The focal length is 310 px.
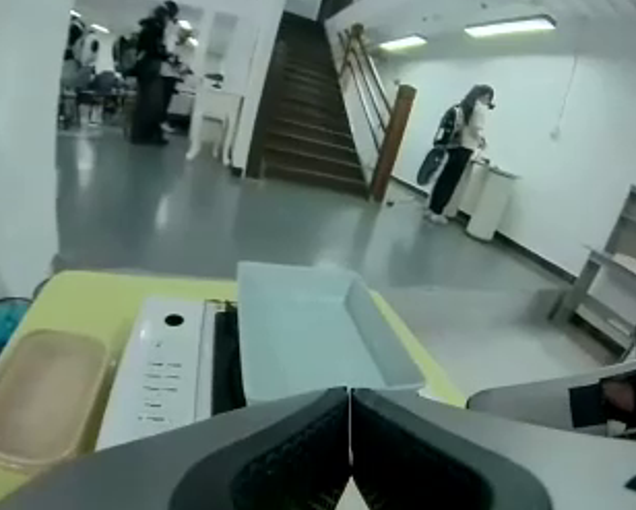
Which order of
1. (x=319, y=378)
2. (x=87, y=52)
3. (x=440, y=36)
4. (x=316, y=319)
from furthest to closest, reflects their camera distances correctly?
(x=440, y=36), (x=87, y=52), (x=316, y=319), (x=319, y=378)

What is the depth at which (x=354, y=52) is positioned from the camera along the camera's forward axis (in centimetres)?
419.5

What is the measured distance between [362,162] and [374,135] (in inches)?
15.57

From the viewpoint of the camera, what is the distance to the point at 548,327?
6.986 ft

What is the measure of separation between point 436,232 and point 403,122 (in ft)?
4.01

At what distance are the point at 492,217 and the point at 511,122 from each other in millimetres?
1155

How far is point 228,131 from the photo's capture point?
3083 millimetres

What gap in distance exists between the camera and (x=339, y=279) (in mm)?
419

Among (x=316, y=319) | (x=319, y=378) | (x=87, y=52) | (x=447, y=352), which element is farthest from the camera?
(x=87, y=52)

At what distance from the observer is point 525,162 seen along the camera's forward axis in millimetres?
2825

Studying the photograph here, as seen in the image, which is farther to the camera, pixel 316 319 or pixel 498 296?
pixel 498 296

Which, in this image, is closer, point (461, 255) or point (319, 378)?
point (319, 378)

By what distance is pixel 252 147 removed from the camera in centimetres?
277.9

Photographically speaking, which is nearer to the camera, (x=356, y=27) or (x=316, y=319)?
(x=316, y=319)

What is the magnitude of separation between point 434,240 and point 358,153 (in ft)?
5.73

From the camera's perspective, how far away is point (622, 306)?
6.247 ft

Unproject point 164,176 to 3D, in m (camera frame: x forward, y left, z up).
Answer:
(2.469, 1.302, 0.645)

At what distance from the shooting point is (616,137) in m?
1.95

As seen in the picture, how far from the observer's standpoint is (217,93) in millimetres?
2943

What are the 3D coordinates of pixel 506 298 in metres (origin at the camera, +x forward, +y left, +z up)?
(1.933, -1.301, -0.317)

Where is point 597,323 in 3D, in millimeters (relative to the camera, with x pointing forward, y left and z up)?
(2077, -2392, -633)

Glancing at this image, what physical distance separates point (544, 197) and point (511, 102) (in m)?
1.21

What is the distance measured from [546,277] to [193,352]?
2966 mm
